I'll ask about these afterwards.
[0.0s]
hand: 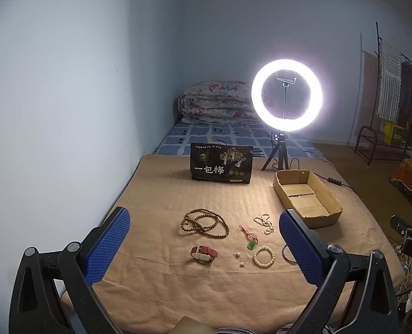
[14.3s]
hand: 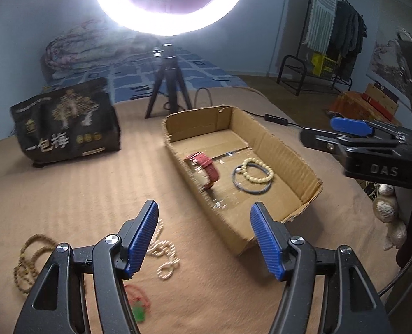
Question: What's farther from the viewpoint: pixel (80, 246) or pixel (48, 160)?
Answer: pixel (48, 160)

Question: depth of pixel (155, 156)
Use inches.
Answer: 12.9

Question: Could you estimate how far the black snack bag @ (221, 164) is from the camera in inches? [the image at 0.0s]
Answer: 26.4

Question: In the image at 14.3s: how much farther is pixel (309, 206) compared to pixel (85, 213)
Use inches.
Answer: 2.2

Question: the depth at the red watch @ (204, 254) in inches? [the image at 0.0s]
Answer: 14.7

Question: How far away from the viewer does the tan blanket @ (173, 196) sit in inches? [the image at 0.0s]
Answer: 24.1

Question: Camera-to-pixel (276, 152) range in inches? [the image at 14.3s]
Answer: 12.2

